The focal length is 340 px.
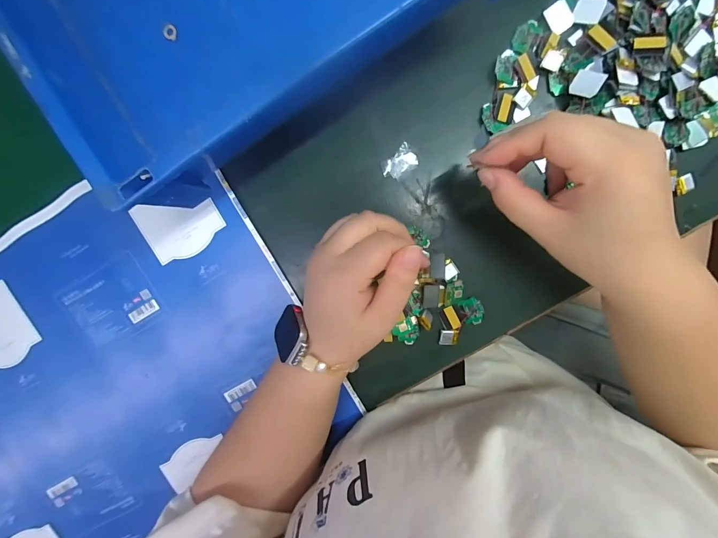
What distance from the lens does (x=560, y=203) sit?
0.642 feet

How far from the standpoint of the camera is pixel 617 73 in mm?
267

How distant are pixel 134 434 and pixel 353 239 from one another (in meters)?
0.318

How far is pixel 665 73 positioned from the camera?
267mm

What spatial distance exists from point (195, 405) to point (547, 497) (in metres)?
0.314

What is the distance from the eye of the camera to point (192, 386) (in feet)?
1.114

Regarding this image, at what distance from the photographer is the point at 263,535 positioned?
24.9 centimetres

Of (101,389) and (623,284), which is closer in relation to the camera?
(623,284)

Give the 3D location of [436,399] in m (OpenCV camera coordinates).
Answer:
(0.075, 0.127, 0.325)

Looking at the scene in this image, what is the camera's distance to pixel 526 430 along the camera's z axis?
0.747 feet

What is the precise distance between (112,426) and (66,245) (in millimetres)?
189

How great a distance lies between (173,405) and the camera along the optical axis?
340mm

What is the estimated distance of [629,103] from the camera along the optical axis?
0.270 metres

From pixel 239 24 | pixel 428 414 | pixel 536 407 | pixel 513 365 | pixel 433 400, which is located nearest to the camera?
pixel 239 24

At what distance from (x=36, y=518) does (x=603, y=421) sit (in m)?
0.576

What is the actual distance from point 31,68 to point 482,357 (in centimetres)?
42.6

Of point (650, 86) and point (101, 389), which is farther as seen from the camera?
point (101, 389)

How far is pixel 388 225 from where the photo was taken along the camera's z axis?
0.237m

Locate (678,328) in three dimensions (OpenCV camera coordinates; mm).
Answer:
(199, 37, 211)

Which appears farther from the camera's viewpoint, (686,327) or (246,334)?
(246,334)

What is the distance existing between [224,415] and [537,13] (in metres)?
0.459

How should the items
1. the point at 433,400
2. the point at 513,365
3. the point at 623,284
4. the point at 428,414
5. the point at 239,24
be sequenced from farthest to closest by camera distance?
the point at 513,365
the point at 433,400
the point at 428,414
the point at 239,24
the point at 623,284

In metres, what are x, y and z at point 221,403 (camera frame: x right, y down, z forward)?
(-0.139, 0.136, 0.337)
